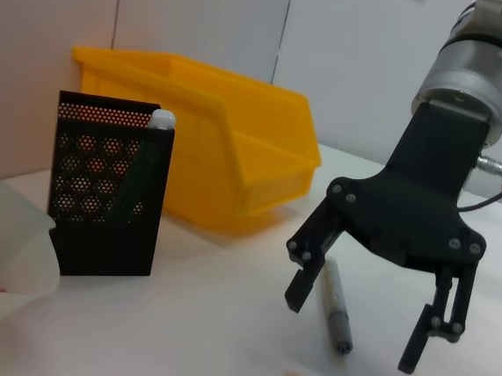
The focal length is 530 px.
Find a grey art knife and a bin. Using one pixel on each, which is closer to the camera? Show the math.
Grey art knife: pixel (334, 308), depth ≈ 37.2 cm
Bin: pixel (221, 148), depth ≈ 44.0 cm
Comparison: 37.2 < 44.0
Answer: grey art knife
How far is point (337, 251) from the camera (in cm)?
49.7
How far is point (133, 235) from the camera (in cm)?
36.6
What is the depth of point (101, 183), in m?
0.346
